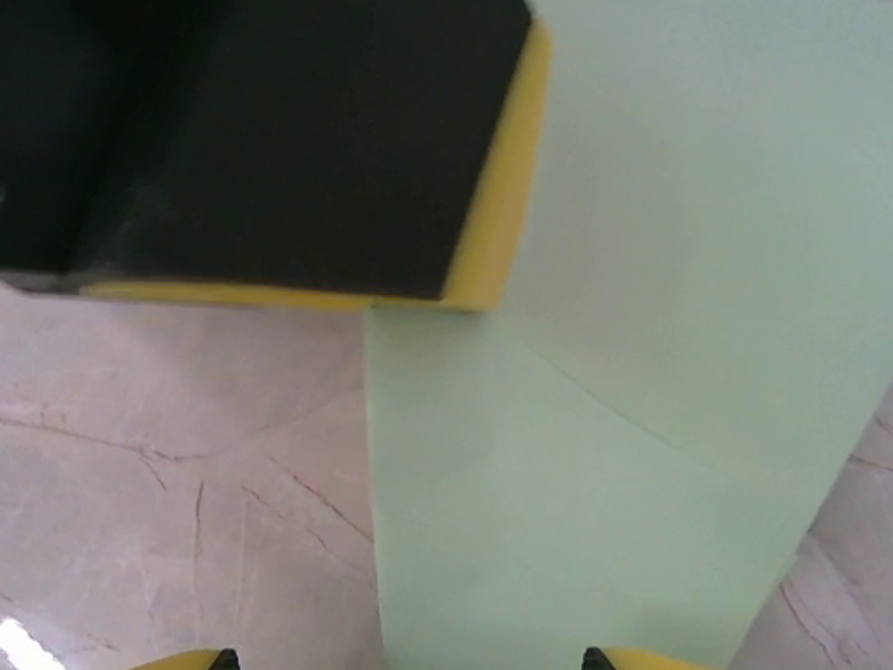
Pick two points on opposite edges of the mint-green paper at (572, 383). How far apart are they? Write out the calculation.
Real size ≈ 8.1 cm
Edges: (416, 312), (821, 498)
Apparent size = sqrt((821 - 416)^2 + (498 - 312)^2) = 446 px
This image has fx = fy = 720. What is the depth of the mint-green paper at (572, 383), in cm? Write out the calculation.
Distance = focal length * real size / apparent size = 720 * 8.1 / 446 = 13.1 cm
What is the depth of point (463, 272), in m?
0.082
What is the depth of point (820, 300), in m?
0.136
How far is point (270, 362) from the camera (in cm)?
14.7
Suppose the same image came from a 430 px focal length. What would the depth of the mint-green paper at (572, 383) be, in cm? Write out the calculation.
Distance = focal length * real size / apparent size = 430 * 8.1 / 446 = 7.8 cm
